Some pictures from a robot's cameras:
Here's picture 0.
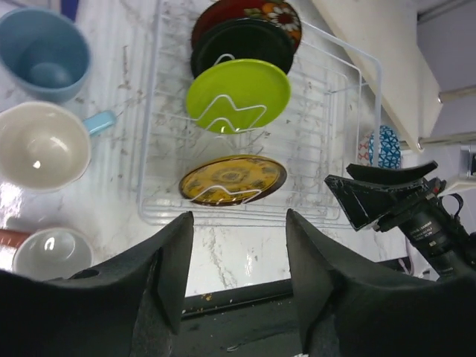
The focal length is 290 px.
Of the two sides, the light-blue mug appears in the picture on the left.
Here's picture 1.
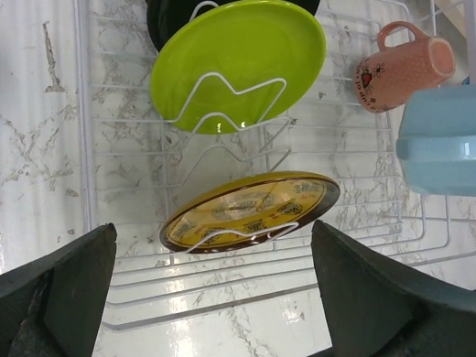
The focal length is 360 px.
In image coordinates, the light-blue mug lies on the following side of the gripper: right.
